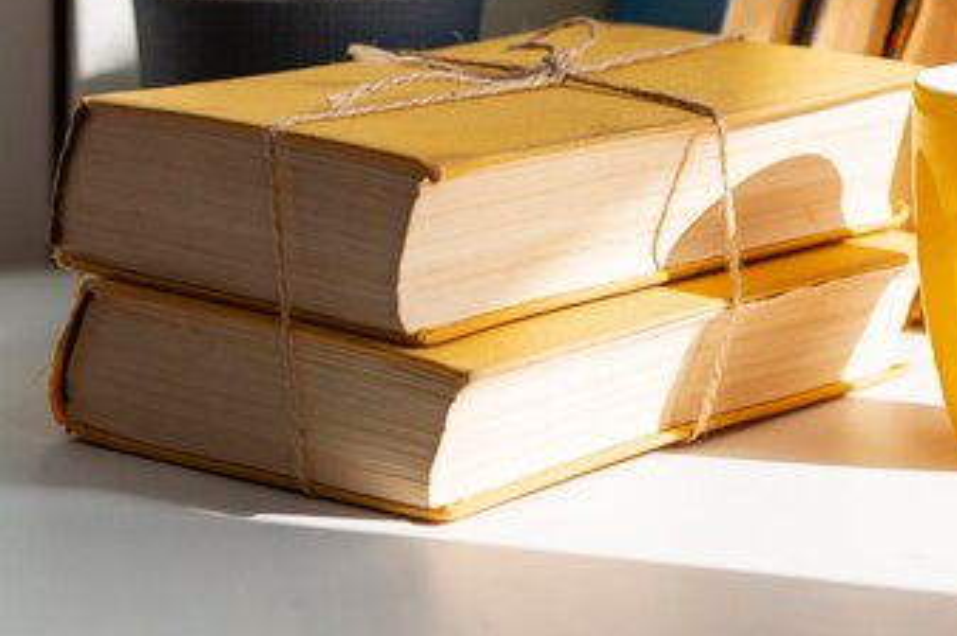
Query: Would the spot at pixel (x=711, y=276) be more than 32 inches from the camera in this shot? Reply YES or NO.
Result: YES
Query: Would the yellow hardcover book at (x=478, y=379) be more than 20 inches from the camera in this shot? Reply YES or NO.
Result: YES
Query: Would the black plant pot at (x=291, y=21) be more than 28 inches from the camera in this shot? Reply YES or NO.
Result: YES
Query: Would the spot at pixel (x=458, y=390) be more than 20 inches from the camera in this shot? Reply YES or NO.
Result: YES
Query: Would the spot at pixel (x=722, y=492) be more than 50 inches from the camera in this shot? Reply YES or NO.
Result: NO
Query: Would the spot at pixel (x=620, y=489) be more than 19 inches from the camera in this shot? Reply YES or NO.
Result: YES
